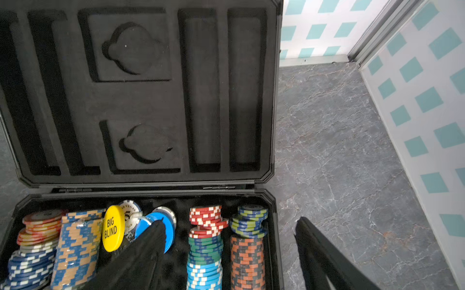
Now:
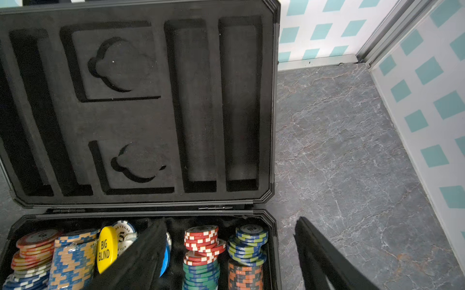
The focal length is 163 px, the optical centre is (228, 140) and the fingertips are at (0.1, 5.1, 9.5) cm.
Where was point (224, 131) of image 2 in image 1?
[229, 115]
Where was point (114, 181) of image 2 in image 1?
[121, 162]
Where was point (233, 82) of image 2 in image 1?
[238, 69]
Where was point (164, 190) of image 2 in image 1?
[170, 170]
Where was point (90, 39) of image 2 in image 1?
[105, 23]
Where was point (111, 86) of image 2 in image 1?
[123, 68]
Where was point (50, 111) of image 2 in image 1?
[61, 92]
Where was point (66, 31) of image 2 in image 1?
[83, 14]
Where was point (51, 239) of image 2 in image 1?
[58, 217]
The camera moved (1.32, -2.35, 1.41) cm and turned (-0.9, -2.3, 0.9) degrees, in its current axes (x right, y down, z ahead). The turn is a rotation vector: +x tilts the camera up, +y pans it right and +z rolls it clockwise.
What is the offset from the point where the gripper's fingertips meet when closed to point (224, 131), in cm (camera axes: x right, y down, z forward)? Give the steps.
Same point in image 1: (229, 115)
Lens distortion: small, but non-square pixels can throw off triangulation
Estimated depth ≈ 18.9 cm
Right of the camera = (x − centre x) × depth / focal length = (224 − 228) × 18.9 / 163 = -0.5 cm
Down from the camera = (y − centre y) × depth / focal length = (131 − 140) × 18.9 / 163 = -1.0 cm
From the fingertips = (right, down, depth) − fingertips = (-0.5, -1.0, 18.9) − (0.1, 5.1, 9.5) = (-0.6, -6.1, 9.4) cm
Between the fingers? no
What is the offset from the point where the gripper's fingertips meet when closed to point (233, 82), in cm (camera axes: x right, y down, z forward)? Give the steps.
Same point in image 1: (238, 69)
Lens distortion: small, but non-square pixels can throw off triangulation
Estimated depth ≈ 18.1 cm
Right of the camera ≈ 0.6 cm
Down from the camera ≈ -6.1 cm
From the fingertips = (right, down, depth) − fingertips = (0.6, -6.1, 18.1) − (0.1, 5.1, 9.5) = (0.5, -11.2, 8.6) cm
Between the fingers? no
